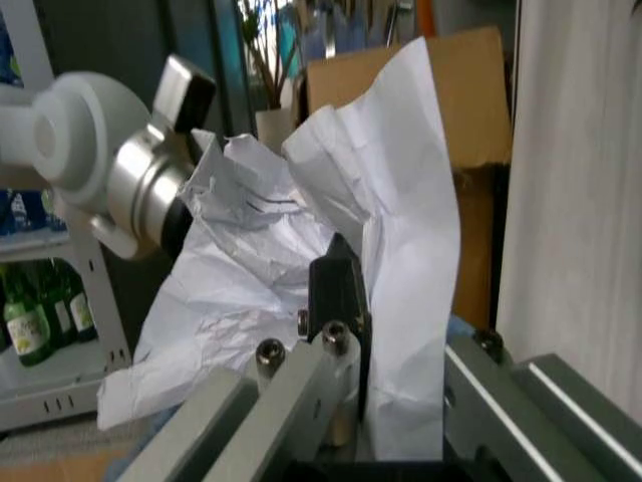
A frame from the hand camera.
Work out whether the surface at 77,179 or the surface at 582,354 is the more distant one.
A. the surface at 77,179 B. the surface at 582,354

B

Work out whether the surface at 148,216 or the surface at 567,315 is the more distant one.
A. the surface at 567,315 B. the surface at 148,216

A

how far away is the surface at 579,211 from the camera in this shot
A. 20.7 cm B. 41.4 cm

B

Range to the surface at 549,149?
A. 72.5 cm B. 206.4 cm C. 43.0 cm D. 122.3 cm

C

From this vantage point, how far off is the surface at 578,77?
A. 39.5 cm B. 73.4 cm

A

